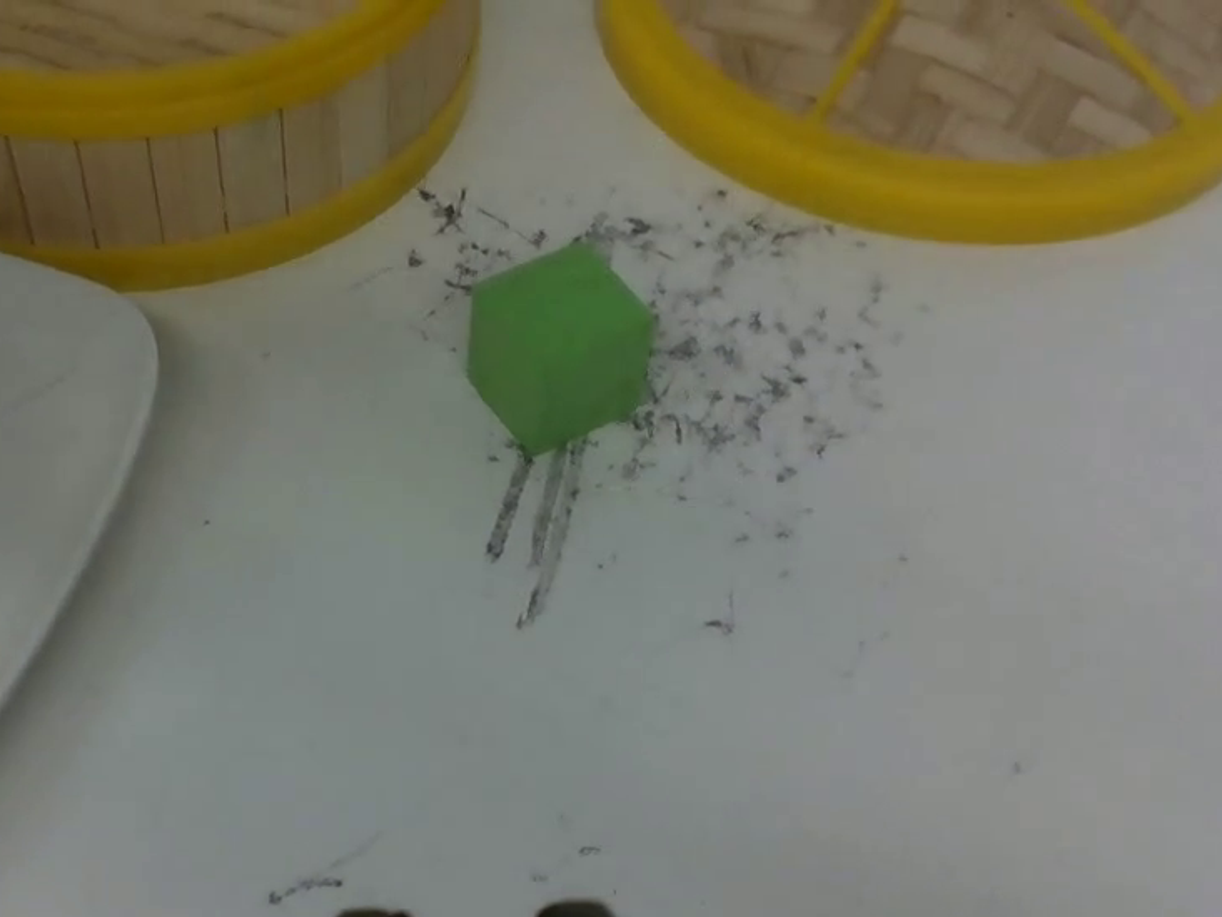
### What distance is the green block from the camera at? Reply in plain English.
Somewhere near 37.5 cm.

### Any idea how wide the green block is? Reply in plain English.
Looks like 5.1 cm.

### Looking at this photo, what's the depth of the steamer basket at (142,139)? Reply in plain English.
About 39.2 cm from the camera.

